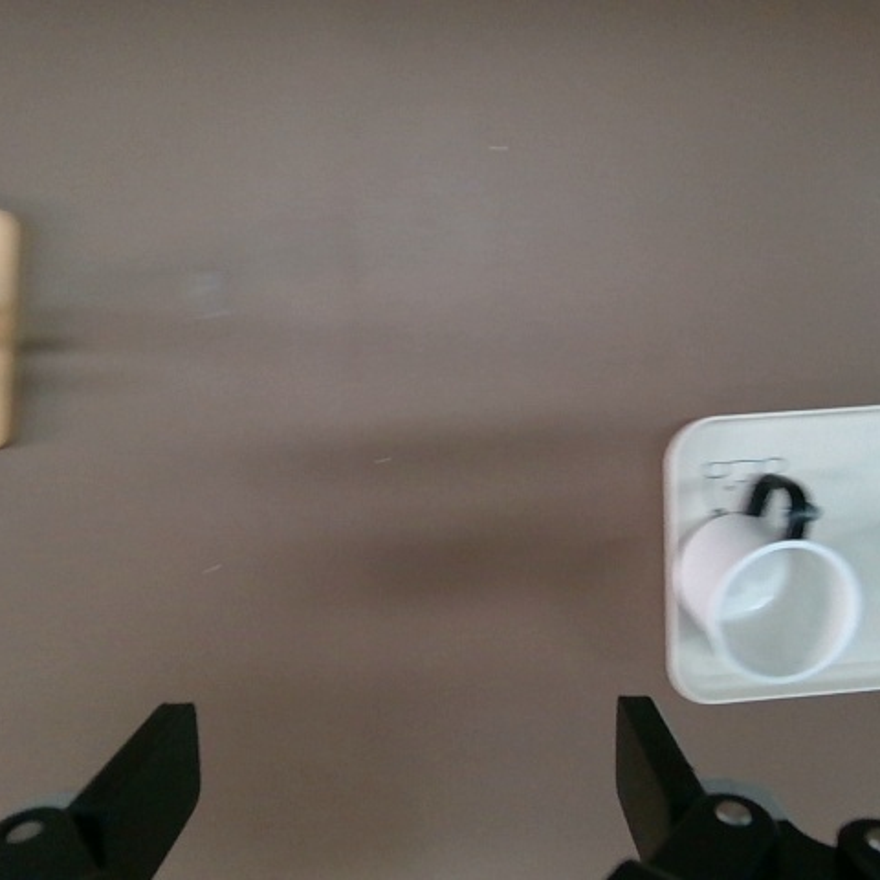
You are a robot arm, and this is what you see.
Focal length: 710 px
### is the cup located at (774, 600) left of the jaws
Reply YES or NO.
NO

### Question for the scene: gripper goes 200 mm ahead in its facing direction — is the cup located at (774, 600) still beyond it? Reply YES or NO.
YES

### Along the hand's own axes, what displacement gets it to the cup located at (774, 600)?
249 mm to the right; 84 mm down; 362 mm forward

